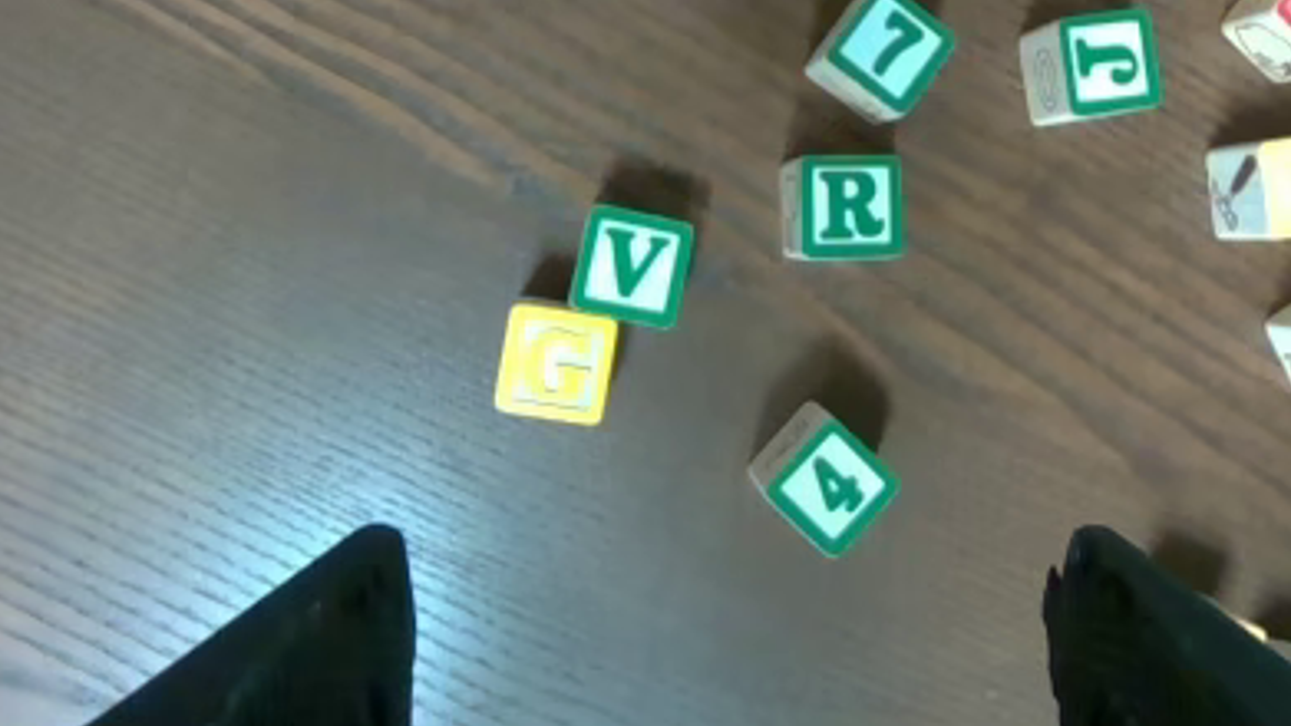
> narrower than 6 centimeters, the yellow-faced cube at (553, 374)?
yes
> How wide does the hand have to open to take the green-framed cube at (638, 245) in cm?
about 3.0 centimeters
